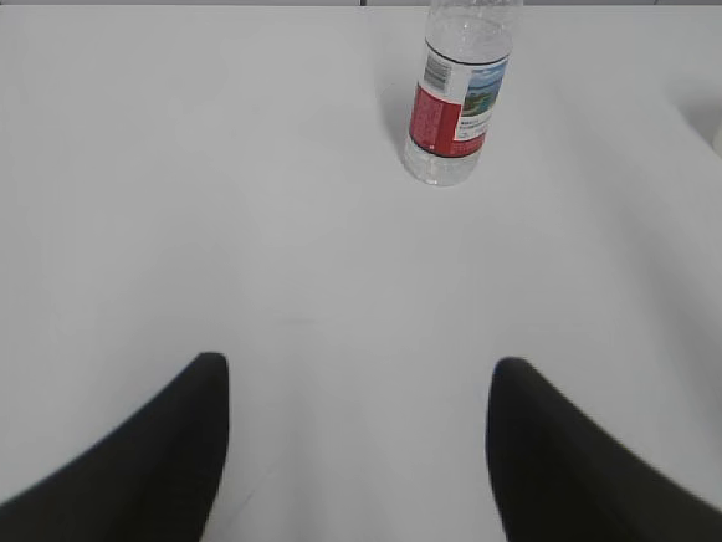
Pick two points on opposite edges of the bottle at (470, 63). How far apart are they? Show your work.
Real size ≈ 5.4 cm
Edge pixels: (425, 53), (502, 71)
Size in the image = √((502 - 425)² + (71 - 53)²) = 79 px
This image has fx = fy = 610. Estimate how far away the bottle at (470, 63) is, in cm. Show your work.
Distance from the camera = focal length × real size / size in the image = 610 × 5.4 / 79 = 41.7 cm
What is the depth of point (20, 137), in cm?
50.6
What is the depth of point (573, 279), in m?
0.43
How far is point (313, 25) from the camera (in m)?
0.66
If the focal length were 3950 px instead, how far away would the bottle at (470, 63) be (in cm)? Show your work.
Distance from the camera = focal length × real size / size in the image = 3950 × 5.4 / 79 = 270.0 cm
